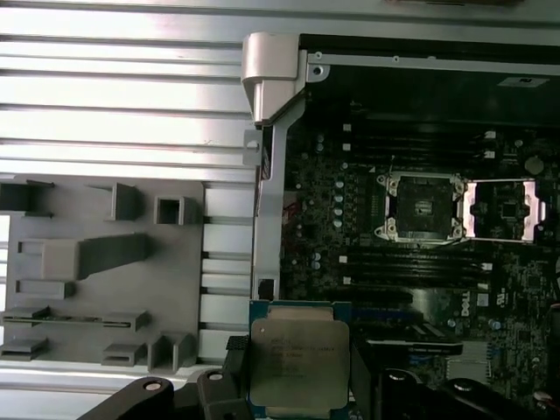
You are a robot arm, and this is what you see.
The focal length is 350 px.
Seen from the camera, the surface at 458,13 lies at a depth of 0.40 m.
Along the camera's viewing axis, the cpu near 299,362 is 0.15 m out.
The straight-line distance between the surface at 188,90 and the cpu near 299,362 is 0.34 m.
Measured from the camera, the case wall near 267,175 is 0.24 m away.
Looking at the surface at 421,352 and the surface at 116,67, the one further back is the surface at 116,67.
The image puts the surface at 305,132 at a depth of 0.37 m.
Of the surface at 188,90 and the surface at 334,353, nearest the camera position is the surface at 334,353.
